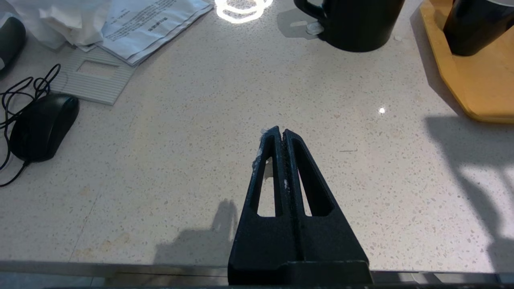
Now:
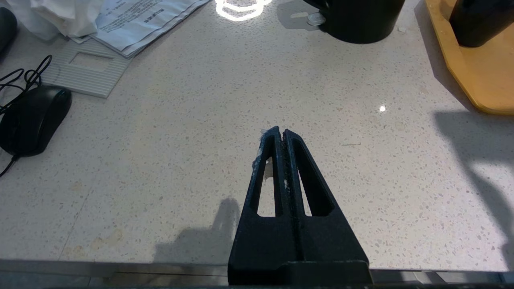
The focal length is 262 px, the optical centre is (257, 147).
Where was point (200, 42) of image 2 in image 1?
[203, 50]
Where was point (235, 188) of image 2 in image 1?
[237, 192]
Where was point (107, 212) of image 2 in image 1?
[114, 216]
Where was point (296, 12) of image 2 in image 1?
[296, 20]
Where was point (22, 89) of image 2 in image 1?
[32, 97]
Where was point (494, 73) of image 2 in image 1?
[485, 82]
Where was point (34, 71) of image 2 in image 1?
[43, 79]
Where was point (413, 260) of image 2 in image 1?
[406, 262]
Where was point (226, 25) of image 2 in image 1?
[227, 33]
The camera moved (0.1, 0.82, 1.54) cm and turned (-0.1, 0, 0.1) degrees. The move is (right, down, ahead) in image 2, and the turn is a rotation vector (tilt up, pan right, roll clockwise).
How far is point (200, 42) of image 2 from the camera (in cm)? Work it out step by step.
Same point in image 1: (203, 50)
Lens distortion: small
Without the rotation = (203, 50) rotated by (0.1, 0, -0.1) degrees = (203, 50)
Shift in y = 50 − 42 = 8 px, too small to triangulate
Estimated depth ≈ 46.0 cm
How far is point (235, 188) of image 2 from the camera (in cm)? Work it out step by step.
Same point in image 1: (237, 192)
Lens distortion: small
Without the rotation = (237, 192) rotated by (0.1, 0, -0.1) degrees = (237, 192)
Shift in y = 192 − 188 = 4 px, too small to triangulate
Estimated depth ≈ 32.7 cm
